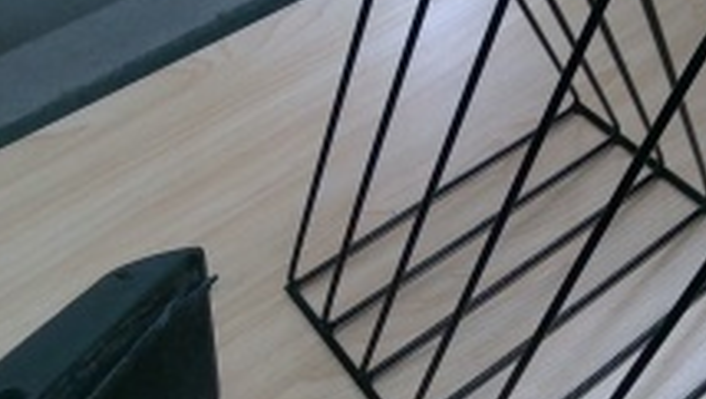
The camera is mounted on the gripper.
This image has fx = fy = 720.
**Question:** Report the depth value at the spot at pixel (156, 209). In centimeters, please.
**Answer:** 39.5 cm

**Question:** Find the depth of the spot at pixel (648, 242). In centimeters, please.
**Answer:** 33.2 cm

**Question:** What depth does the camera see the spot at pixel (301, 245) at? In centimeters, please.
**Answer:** 33.2 cm

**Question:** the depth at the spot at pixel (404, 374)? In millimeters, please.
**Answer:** 311 mm

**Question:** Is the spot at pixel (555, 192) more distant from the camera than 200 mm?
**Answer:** yep

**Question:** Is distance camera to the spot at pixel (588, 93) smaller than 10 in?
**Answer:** nope

